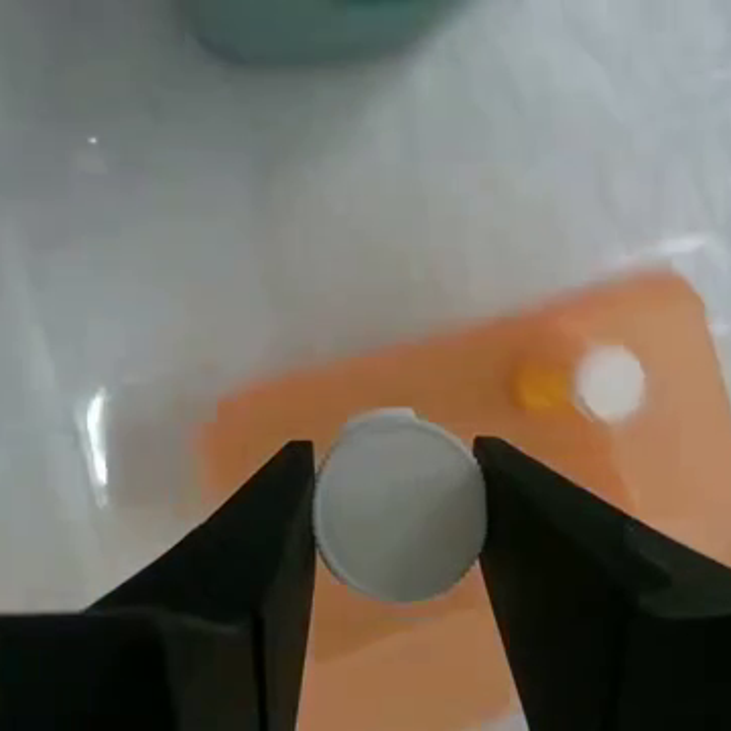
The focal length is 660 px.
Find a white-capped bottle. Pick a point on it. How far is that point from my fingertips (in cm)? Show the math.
Where the fingertips would meet: at (405, 471), depth ≈ 10.9 cm
White-capped bottle: at (396, 506), depth ≈ 9.9 cm
Forward = object depth - fingertip depth = 9.9 - 10.9 = -1.0 cm
Right of the fingertips ≈ -0.2 cm
Down from the fingertips ≈ 0.4 cm
Total distance = √(forward² + right² + down²) = √((-1.0)² + (-0.2)² + 0.4²) = 1.1 cm
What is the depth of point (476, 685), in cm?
27.7
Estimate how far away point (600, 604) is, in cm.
6.8
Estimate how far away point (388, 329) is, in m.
0.285
